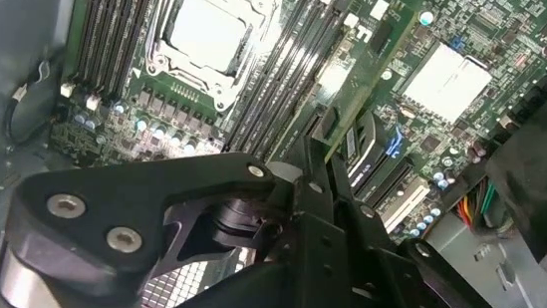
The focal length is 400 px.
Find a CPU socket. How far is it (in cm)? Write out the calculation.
Location: (210, 23)
Opposite edges: (155, 13), (263, 51)
Span in pixels = √((263 − 155)² + (51 − 13)²) = 114 px
Actual span ≈ 7.7 cm
Depth = focal length × actual span ÷ span in pixels = 400 × 7.7 ÷ 114 = 27.0 cm
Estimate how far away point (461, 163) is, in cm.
31.1
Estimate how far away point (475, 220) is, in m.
0.283
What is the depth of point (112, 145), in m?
0.335
